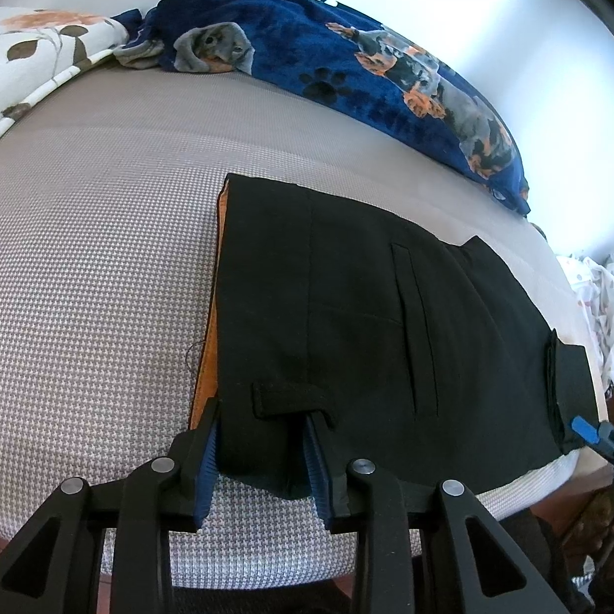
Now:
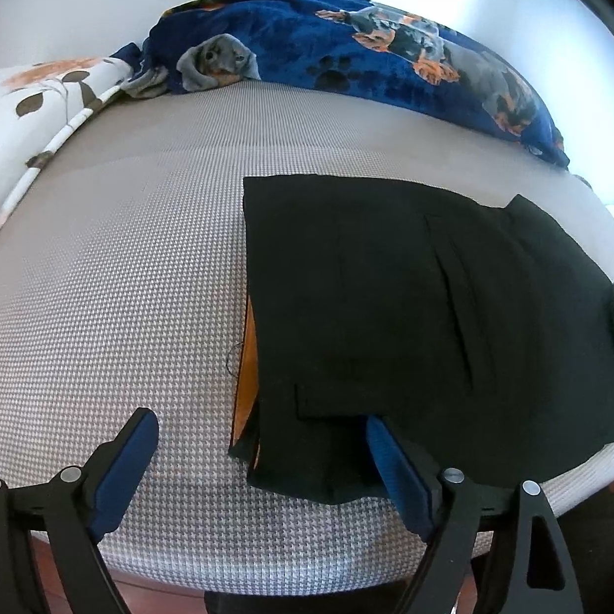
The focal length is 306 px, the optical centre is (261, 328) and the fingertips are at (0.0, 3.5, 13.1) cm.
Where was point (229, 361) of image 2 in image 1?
[188, 357]
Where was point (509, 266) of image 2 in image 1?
[458, 303]
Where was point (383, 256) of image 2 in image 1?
[348, 277]
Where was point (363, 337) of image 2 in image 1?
[321, 351]
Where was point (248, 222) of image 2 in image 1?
[224, 219]
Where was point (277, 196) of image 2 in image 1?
[257, 199]
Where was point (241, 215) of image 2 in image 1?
[214, 210]
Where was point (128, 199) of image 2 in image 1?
[102, 171]
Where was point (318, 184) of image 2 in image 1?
[298, 195]
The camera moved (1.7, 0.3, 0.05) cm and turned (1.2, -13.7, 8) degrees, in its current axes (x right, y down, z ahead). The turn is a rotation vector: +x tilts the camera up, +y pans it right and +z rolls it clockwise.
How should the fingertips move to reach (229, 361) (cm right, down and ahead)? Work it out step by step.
In image 1: (188, 357)
Lens distortion: small
With the camera's turn undone = (188, 357) rotated by (-1.2, 13.7, -8) degrees = (267, 367)
Disparity in x = 267 − 229 = 38 px
Pixels from centre = 267 − 261 = 6 px
Depth = (focal length × move right − pixels from centre × move ahead) / disparity = (306 × 1.7 − 6 × 0.05) / 38 = (520.2 − 0.3) / 38 = 519.9 / 38 = 13.7 cm
Right of the camera = (x − centre x) × depth / focal length = (229 − 261) × 13.7 / 306 = -1.4 cm
Down from the camera = (y − centre y) × depth / focal length = (361 − 328) × 13.7 / 306 = 1.5 cm
From the fingertips = (right, down, depth) − fingertips = (-1.4, 1.5, 13.7) − (0.0, 3.5, 13.1) = (-1.4, -2.0, 0.6) cm
Would closing now pinch that exact spot? maybe
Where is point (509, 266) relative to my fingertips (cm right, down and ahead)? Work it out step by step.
In image 1: (458, 303)
Lens distortion: too large to triangulate
Depth by eye ≈ 14.9 cm
Right of the camera ≈ 16.5 cm
Down from the camera ≈ -4.1 cm
From the fingertips = (right, down, depth) − fingertips = (16.5, -4.1, 14.9) − (0.0, 3.5, 13.1) = (16.5, -7.6, 1.8) cm
Would closing now pinch that exact spot? no
